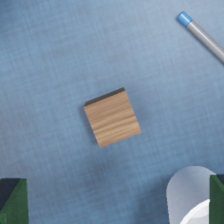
Q1. Need depth of the cube near (111, 117) from the camera. A rough figure will do.
A1. 0.31 metres

Q2. What's the range from the camera to the pen near (221, 54)? A rough figure will do.
A2. 0.34 metres

Q3. Camera-to-spot at (149, 140) range? A rough figure will do.
A3. 0.35 metres

Q4. Tell me the distance from the viewpoint to the spot at (142, 115). A rough figure will do.
A4. 0.35 metres

Q5. What is the distance between the spot at (142, 115) and the pen near (221, 54), measured point to point? A rough figure will do.
A5. 0.08 metres

Q6. Find the depth of the spot at (123, 74). A rough figure will do.
A6. 0.35 metres

